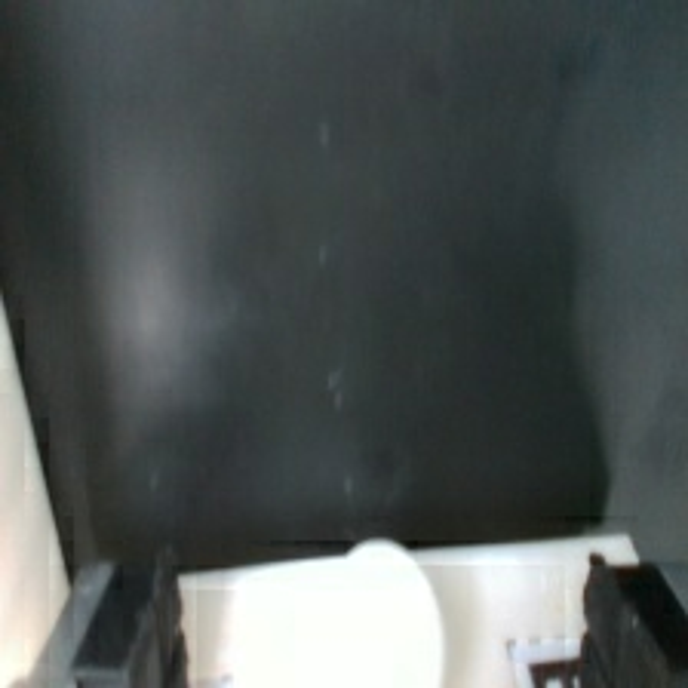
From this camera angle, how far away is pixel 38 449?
0.09 meters

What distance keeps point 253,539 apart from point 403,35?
0.06m

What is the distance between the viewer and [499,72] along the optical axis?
76 mm

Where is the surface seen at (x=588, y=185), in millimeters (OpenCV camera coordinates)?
(41, -15, 83)

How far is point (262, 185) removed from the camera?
0.258 ft

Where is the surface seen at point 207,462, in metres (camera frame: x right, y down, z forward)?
(-0.028, 0.014, 0.095)

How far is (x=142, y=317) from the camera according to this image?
84mm

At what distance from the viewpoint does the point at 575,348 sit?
9.3cm

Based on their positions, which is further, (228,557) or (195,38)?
(228,557)

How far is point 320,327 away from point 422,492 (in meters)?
0.03

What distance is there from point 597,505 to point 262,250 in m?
0.08

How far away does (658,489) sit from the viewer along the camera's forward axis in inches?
4.19

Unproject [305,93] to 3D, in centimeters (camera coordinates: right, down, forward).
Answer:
(-0.7, -2.1, 7.5)

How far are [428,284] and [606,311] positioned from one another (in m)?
0.03

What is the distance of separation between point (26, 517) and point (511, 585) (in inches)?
3.62

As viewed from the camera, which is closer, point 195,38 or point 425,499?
point 195,38

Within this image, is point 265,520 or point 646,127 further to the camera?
point 265,520

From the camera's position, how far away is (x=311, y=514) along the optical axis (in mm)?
101

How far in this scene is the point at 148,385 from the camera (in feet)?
0.29

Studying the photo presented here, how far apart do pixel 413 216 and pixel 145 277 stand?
0.05 m

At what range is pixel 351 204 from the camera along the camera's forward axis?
8.1 cm
